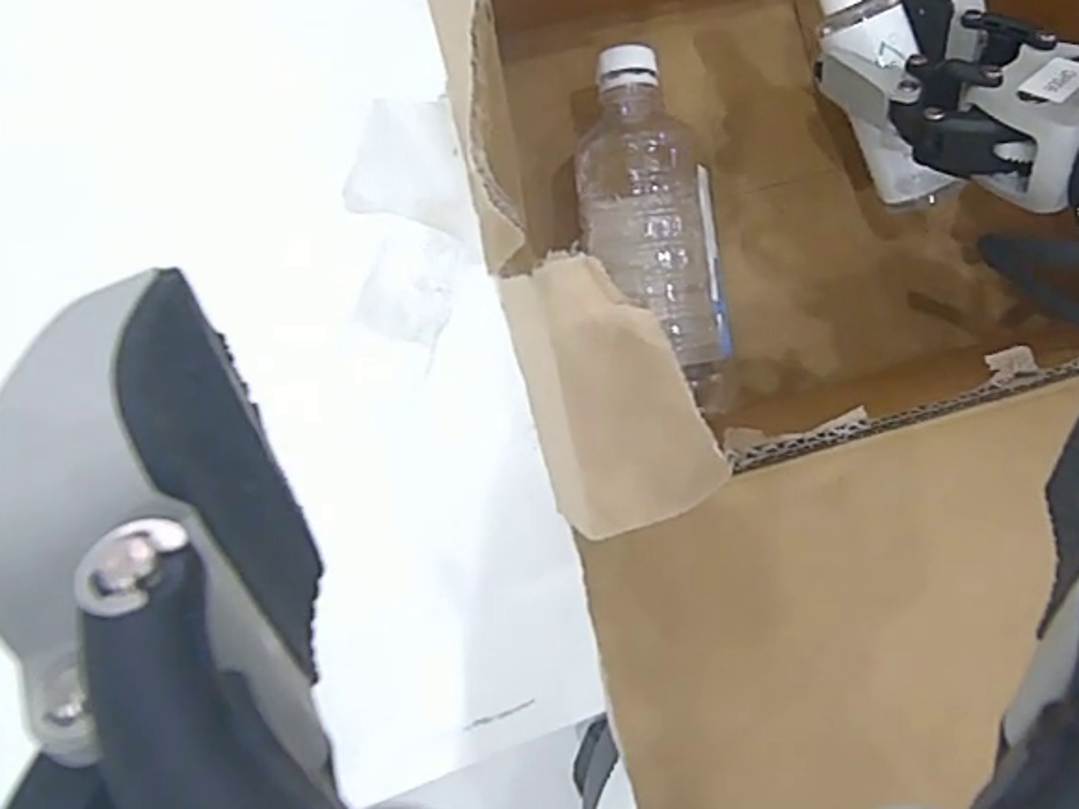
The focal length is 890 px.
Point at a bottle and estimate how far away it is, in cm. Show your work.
Pixel: (644, 196)
Opposite edges: (585, 239), (712, 220)
Span in pixels = √((712 − 585)² + (239 − 220)²) = 128 px
Actual span ≈ 6.1 cm
Depth = focal length × actual span / span in pixels = 890 × 6.1 / 128 = 42.4 cm
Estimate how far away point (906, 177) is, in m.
0.413
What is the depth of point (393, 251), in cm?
45.3
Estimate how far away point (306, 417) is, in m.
0.440
